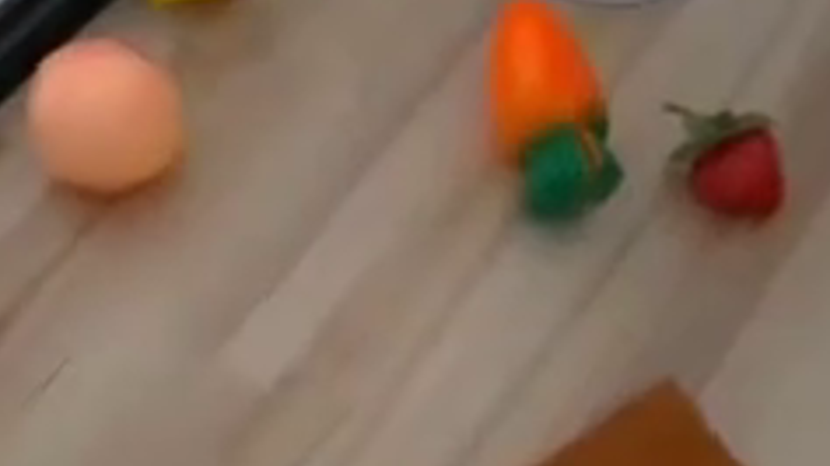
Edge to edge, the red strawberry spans 1.4 in.
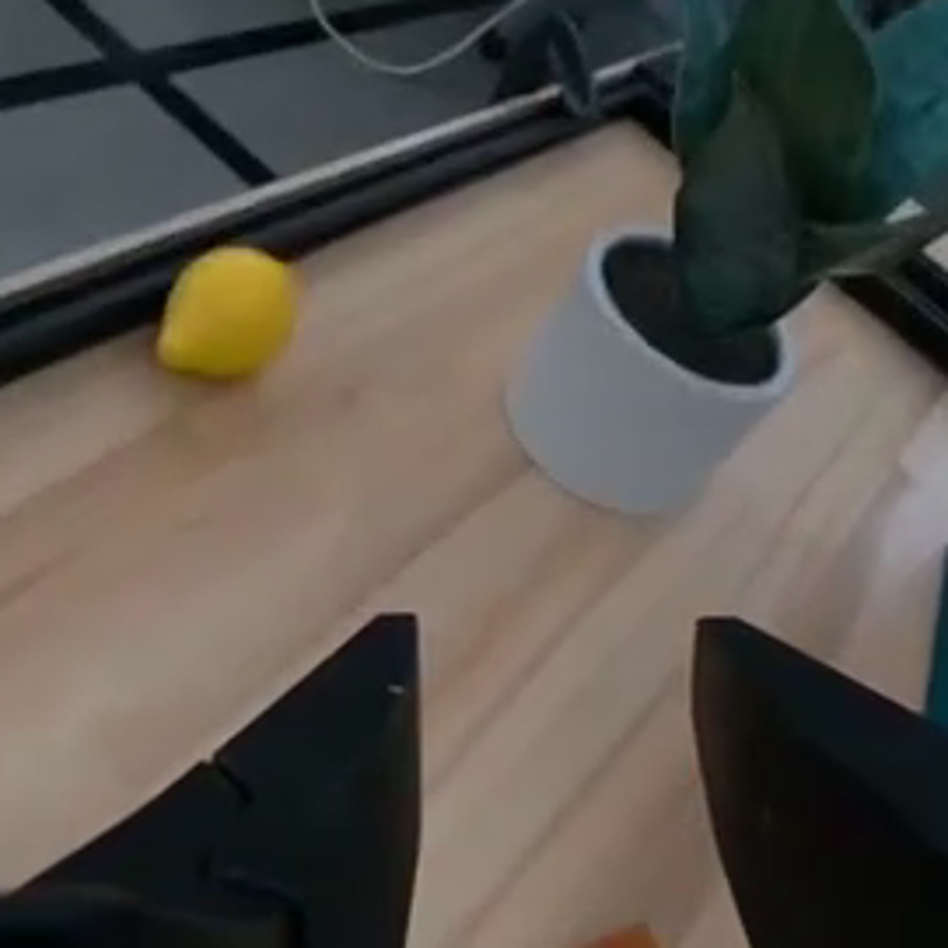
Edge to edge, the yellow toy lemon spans 1.8 in.
